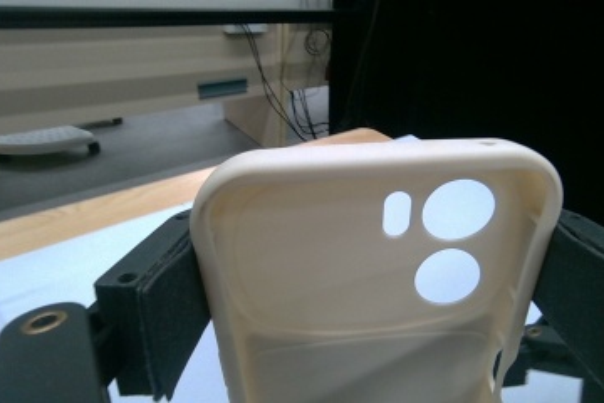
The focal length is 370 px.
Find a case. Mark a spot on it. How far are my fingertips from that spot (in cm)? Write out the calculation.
Where the fingertips would meet: at (366, 225), depth ≈ 11.4 cm
Case: at (369, 244), depth ≈ 8.4 cm
Forward = object depth - fingertip depth = 8.4 - 11.4 = -3.0 cm
Right of the fingertips ≈ -0.2 cm
Down from the fingertips ≈ 0.2 cm
Total distance = sqrt(forward^2 + right^2 + down^2) = sqrt((-3.0)^2 + (-0.2)^2 + 0.2^2) = 3.0 cm
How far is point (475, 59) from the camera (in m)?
1.243
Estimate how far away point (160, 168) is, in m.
1.655
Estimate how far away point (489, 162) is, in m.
0.073
